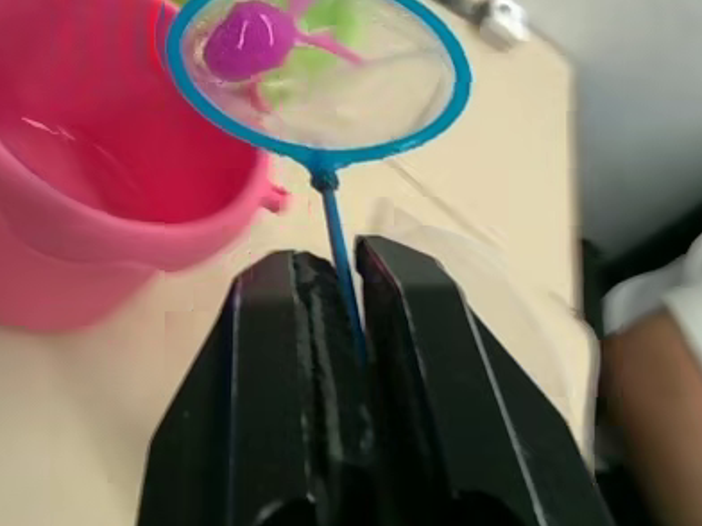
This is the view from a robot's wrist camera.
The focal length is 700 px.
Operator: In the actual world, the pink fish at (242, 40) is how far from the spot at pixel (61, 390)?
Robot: 6 in
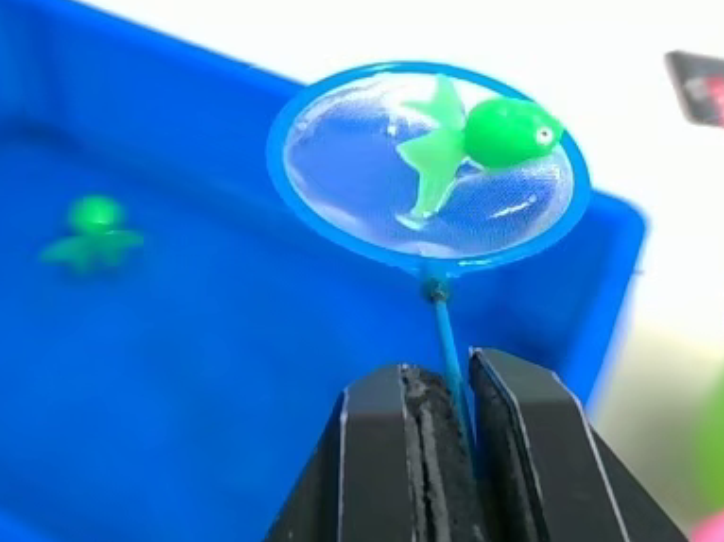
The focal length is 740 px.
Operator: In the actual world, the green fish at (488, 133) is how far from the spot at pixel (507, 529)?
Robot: 5 in
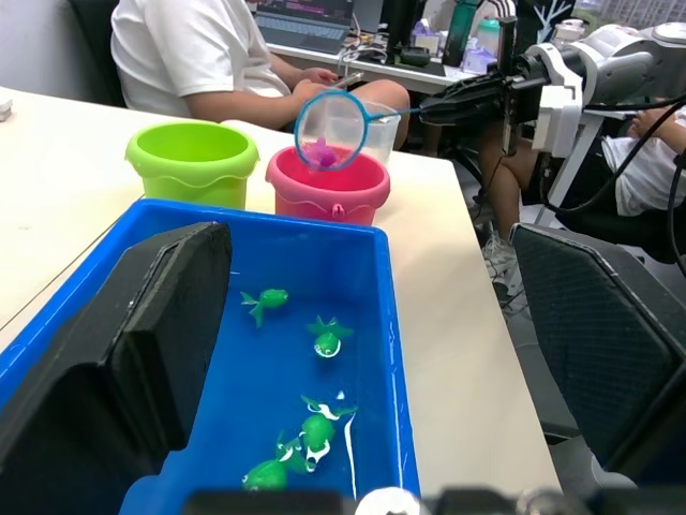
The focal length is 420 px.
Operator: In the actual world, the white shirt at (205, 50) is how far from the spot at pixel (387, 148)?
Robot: 20 in
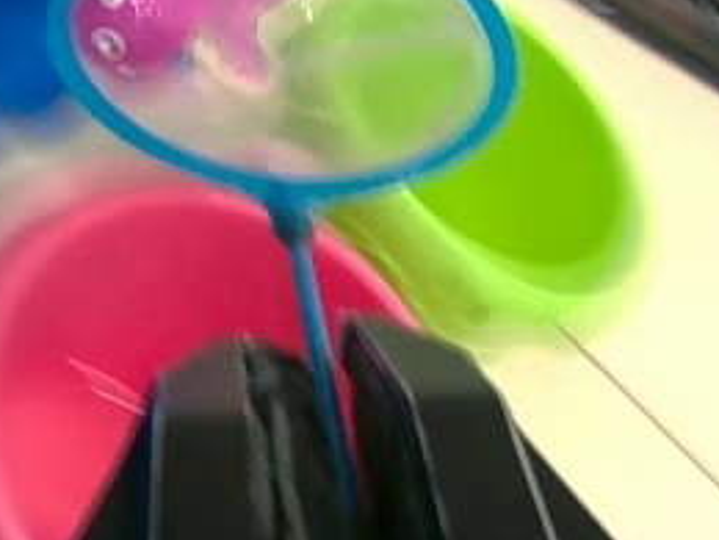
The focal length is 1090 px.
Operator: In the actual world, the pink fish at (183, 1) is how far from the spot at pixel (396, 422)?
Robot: 5 in
